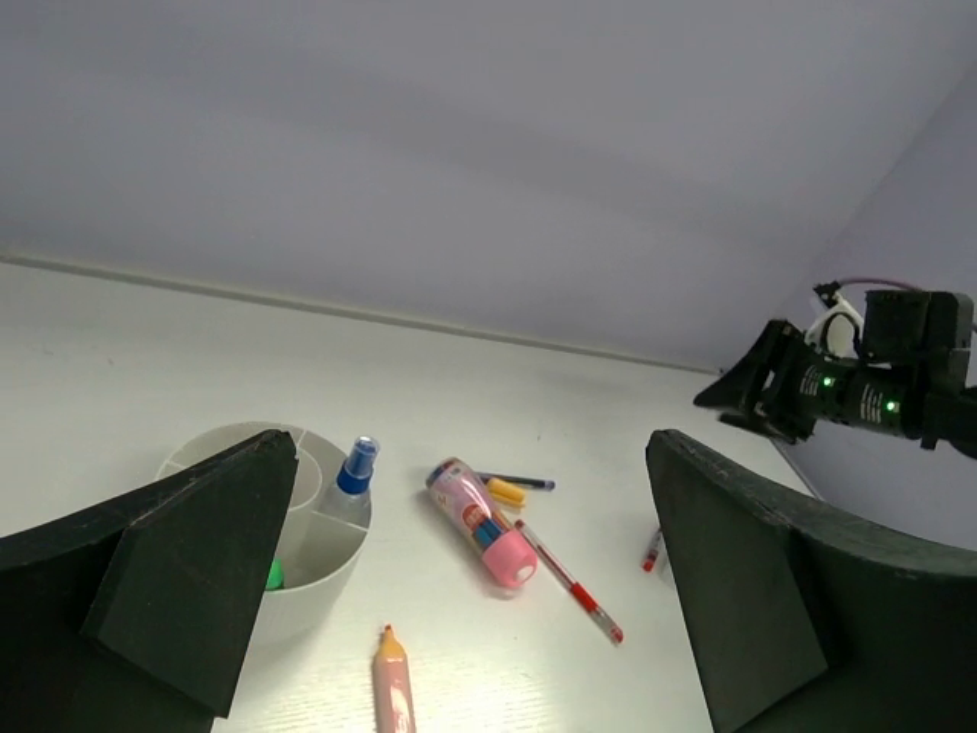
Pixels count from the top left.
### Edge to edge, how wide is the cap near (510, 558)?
4.2 centimeters

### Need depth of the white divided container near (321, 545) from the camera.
41.6 centimeters

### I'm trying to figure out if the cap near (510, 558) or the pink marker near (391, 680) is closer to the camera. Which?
the pink marker

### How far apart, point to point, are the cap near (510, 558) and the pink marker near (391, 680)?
14.6 centimeters

